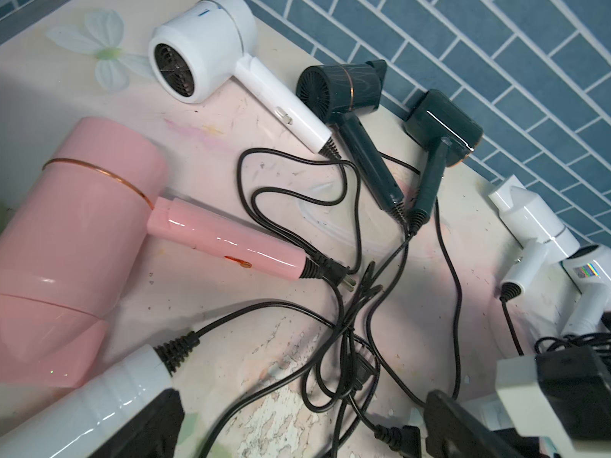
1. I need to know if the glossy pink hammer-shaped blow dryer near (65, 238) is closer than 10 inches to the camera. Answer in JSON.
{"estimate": true}
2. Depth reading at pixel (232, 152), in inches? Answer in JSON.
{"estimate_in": 11.5}
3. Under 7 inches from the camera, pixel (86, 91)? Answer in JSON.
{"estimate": false}
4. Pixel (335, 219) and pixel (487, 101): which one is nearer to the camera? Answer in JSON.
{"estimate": "pixel (335, 219)"}
